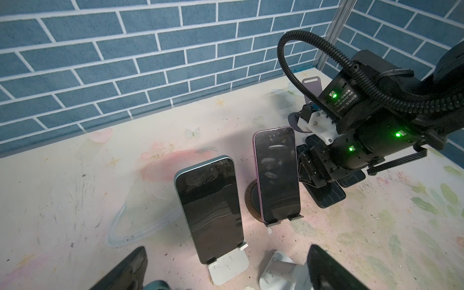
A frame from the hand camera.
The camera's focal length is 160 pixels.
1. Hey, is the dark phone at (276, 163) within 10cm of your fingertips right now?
No
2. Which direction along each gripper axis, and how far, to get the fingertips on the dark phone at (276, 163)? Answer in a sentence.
You'd move 8.0cm to the right, 4.2cm down and 16.5cm forward.
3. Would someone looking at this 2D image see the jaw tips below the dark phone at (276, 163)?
Yes.
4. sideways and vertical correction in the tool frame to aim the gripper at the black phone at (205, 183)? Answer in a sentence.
You'd move 2.4cm to the left and 2.2cm down.
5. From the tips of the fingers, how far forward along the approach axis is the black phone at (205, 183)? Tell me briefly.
Something like 8.8cm.
